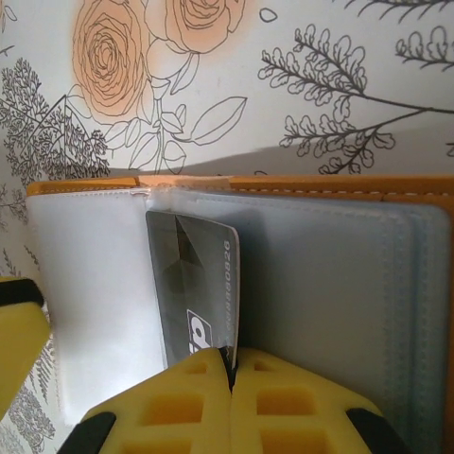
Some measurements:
Work out how far left or right the dark grey credit card is from the claw.
-> 0.009 m left
What lateral and vertical jog brings the TCP onto the line toward the wallet at (89, 229)?
a: 0.053 m left; 0.011 m up b: 0.053 m right; 0.011 m up
-> a
For the gripper to line up with the dark grey credit card, what vertical move in the tool frame is needed?
a: 0.023 m down b: 0.023 m up
-> b
Advance the TCP 0.1 m along its approach direction: would it remain short of the wallet at (89, 229)?
a: No b: Yes
-> a
